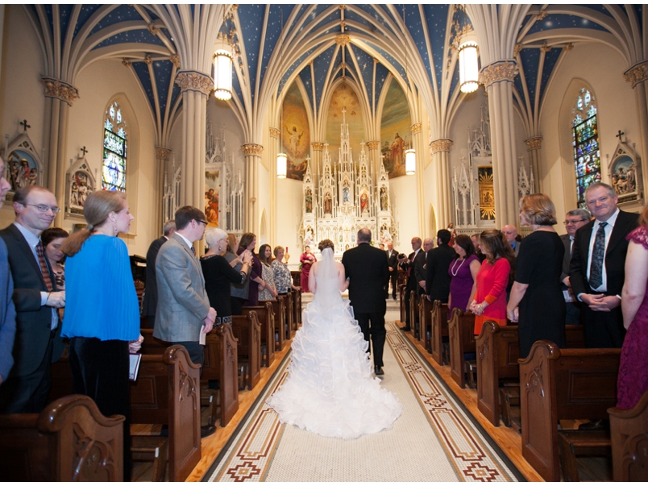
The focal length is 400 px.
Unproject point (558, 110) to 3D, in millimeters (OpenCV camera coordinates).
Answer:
(8281, -4670, 13865)

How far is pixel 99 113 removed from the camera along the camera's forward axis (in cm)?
1286

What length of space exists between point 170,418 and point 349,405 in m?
1.57

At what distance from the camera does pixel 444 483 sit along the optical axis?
2219mm

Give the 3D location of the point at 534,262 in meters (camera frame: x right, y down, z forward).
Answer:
(1.54, 0.14, 2.86)

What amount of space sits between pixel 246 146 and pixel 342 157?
5.38 meters

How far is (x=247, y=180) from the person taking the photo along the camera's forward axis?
52.4ft

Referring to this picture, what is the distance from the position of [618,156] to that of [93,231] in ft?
43.2

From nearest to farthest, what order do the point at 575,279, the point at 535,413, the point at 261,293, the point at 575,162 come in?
the point at 535,413, the point at 575,279, the point at 261,293, the point at 575,162

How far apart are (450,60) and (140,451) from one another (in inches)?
582

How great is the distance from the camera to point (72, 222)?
1158 cm

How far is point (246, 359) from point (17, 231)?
301 centimetres

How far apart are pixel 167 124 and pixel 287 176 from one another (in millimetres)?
6146

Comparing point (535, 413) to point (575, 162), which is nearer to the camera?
point (535, 413)

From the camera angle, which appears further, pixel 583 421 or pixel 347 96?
pixel 347 96

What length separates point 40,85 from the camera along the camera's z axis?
10284 mm

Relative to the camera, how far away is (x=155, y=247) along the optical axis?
4.12 meters

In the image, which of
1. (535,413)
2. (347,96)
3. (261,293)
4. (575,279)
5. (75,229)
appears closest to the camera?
(535,413)

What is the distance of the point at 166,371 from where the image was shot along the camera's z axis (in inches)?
100

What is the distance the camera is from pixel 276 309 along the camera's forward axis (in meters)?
6.14

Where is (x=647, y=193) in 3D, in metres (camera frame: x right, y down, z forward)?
(8.16, -1.26, 9.80)

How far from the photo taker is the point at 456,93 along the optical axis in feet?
47.1

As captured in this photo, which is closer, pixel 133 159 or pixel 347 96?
pixel 133 159
